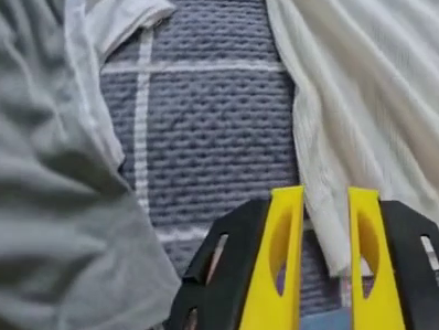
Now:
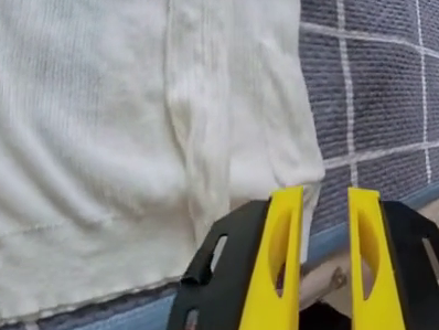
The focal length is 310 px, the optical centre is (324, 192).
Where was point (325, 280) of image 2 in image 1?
out of view
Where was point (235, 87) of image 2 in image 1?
out of view
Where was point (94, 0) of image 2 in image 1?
[398, 75]
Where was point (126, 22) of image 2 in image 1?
[420, 93]
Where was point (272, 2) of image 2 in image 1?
out of view
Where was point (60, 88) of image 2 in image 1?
[386, 130]
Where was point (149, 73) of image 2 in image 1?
[437, 128]
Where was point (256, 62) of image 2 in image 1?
out of view
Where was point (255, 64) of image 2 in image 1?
out of view
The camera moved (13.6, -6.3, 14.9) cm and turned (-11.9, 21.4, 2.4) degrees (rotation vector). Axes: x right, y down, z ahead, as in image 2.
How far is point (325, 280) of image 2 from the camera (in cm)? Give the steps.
Same point in image 1: out of view, so can't triangulate
Depth ≈ 40.2 cm
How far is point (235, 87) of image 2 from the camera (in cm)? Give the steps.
Same point in image 1: out of view, so can't triangulate
Depth ≈ 27.1 cm
